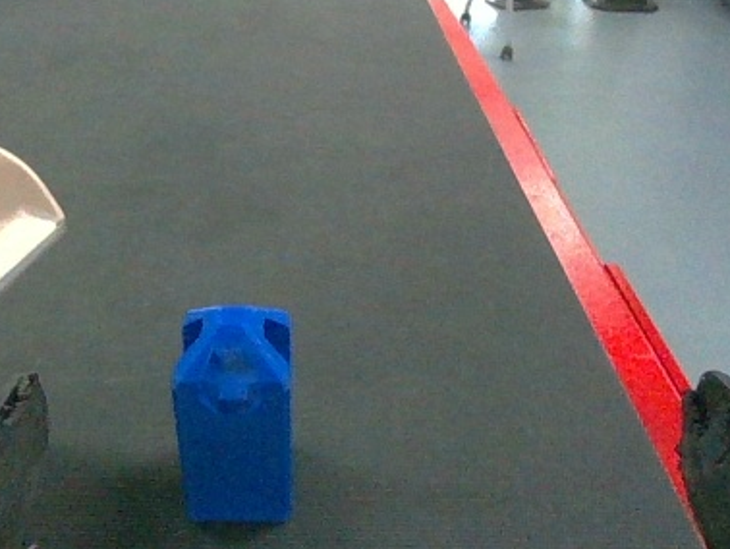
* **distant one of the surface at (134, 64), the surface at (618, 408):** The surface at (134, 64)
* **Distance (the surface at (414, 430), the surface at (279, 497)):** 90 mm
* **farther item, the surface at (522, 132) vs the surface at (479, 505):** The surface at (522, 132)
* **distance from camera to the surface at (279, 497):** 332 mm
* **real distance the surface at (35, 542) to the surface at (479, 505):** 196 mm
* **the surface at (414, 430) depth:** 396 mm
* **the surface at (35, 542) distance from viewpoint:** 324 mm
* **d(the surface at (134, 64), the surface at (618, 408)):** 646 mm
